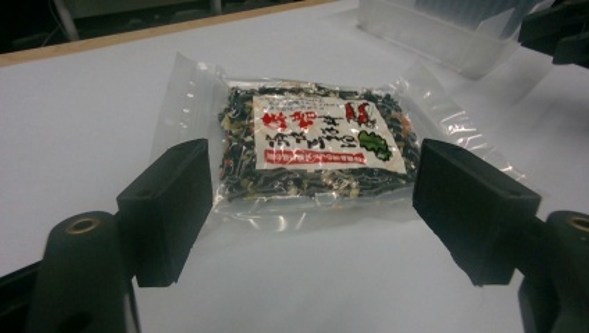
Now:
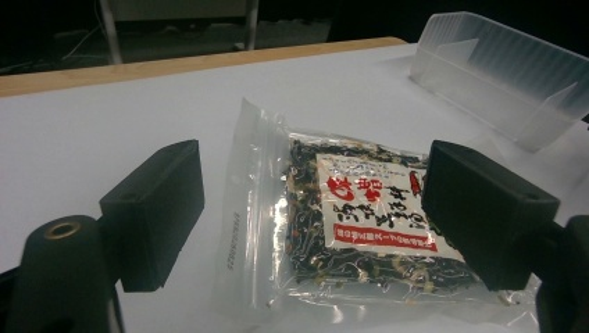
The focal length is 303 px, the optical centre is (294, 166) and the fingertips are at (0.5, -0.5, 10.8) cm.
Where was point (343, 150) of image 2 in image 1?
[280, 90]
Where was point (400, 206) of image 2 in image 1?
[333, 130]
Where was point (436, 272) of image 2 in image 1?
[362, 179]
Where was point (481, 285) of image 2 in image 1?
[407, 187]
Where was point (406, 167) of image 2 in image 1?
[343, 99]
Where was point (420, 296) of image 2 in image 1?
[345, 201]
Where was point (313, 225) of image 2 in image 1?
[245, 153]
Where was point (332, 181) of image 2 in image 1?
[267, 116]
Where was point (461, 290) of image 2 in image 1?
[386, 192]
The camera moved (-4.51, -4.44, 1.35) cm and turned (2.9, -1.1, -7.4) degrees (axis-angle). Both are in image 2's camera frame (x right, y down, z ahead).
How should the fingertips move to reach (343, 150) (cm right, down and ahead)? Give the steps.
Match in image 1: (280, 90)
Lens distortion: small
Corrected for the turn = (280, 90) rotated by (-2.9, 1.1, 7.4) degrees = (295, 105)
Shift in x = 295 − 343 = -48 px
Pixels from centre = 295 − 294 = 1 px
Depth = (focal length × move right − pixels from centre × move ahead) ÷ shift = (303 × (-4.51) − 1 × 1.35) ÷ (-48) = (-1366.53 − 1.35) ÷ (-48) = -1367.88 ÷ (-48) = 28.5 cm
Right of the camera = (x − centre x) × depth ÷ focal length = (343 − 294) × 28.5 ÷ 303 = 4.6 cm
Down from the camera = (y − centre y) × depth ÷ focal length = (150 − 166) × 28.5 ÷ 303 = -1.5 cm
From the fingertips = (right, down, depth) − fingertips = (4.6, -1.5, 28.5) − (0.5, -0.5, 10.8) = (4.1, -1.0, 17.7) cm
Is that point where the fingertips would close? no
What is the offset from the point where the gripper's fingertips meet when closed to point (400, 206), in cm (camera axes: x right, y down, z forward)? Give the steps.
Match in image 1: (333, 130)
Lens distortion: small
Corrected for the turn = (333, 130) rotated by (-2.9, 1.1, 7.4) degrees = (342, 151)
Shift in x = 342 − 400 = -58 px
Pixels from centre = 342 − 294 = 48 px
Depth = (focal length × move right − pixels from centre × move ahead) ÷ shift = (303 × (-4.51) − 48 × 1.35) ÷ (-58) = (-1366.53 − 64.8) ÷ (-58) = -1431.33 ÷ (-58) = 24.7 cm
Right of the camera = (x − centre x) × depth ÷ focal length = (400 − 294) × 24.7 ÷ 303 = 8.6 cm
Down from the camera = (y − centre y) × depth ÷ focal length = (206 − 166) × 24.7 ÷ 303 = 3.3 cm
From the fingertips = (right, down, depth) − fingertips = (8.6, 3.3, 24.7) − (0.5, -0.5, 10.8) = (8.1, 3.8, 13.9) cm
Is that point where the fingertips would close? no
